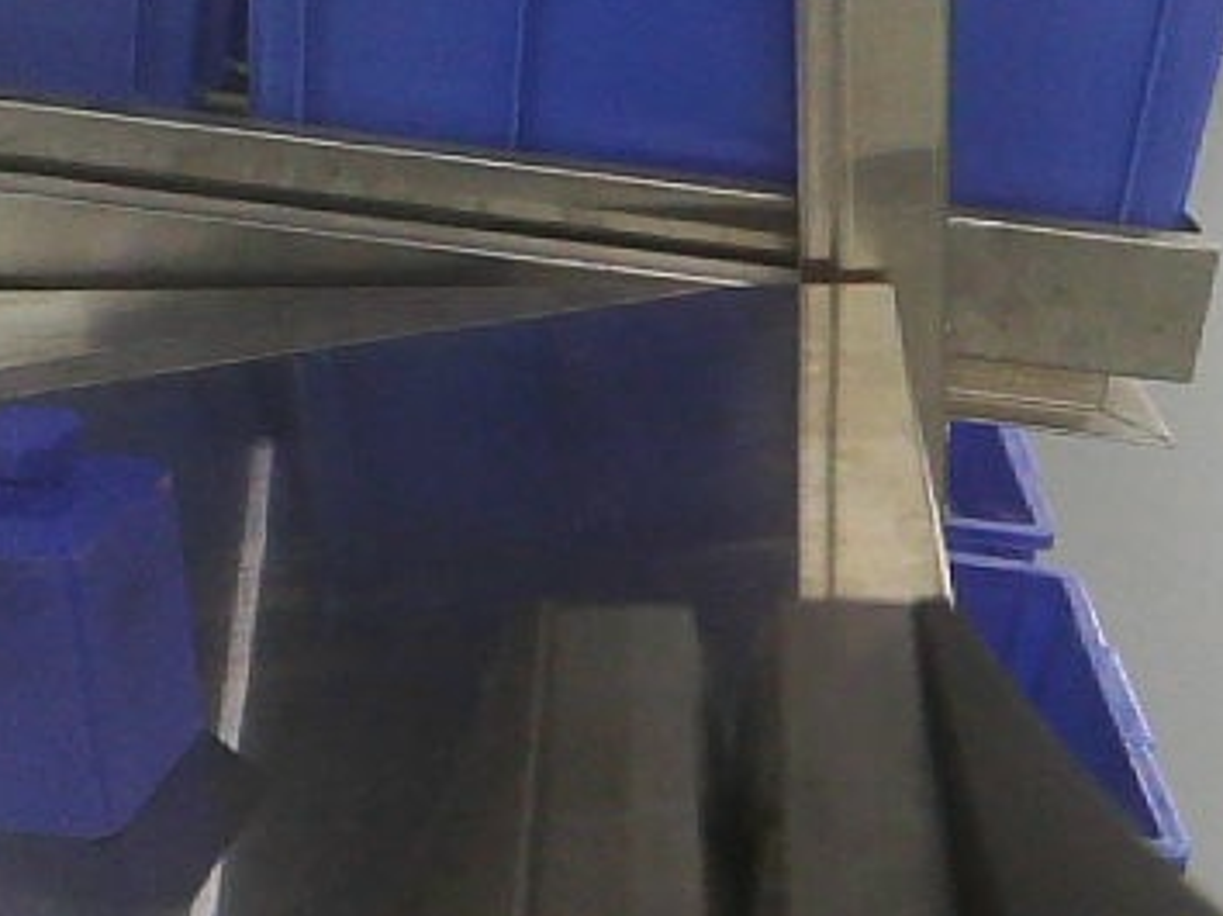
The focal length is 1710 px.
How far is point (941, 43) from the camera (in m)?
0.674
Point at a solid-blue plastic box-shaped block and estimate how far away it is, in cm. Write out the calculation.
Pixel: (32, 585)
Opposite edges: (5, 409), (80, 835)
Size in pixels = sqrt((80 - 5)^2 + (835 - 409)^2) = 433 px
True size ≈ 9.2 cm
Depth = focal length * true size / size in pixels = 1710 * 9.2 / 433 = 36.3 cm
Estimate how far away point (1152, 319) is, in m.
0.749
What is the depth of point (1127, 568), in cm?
188.1
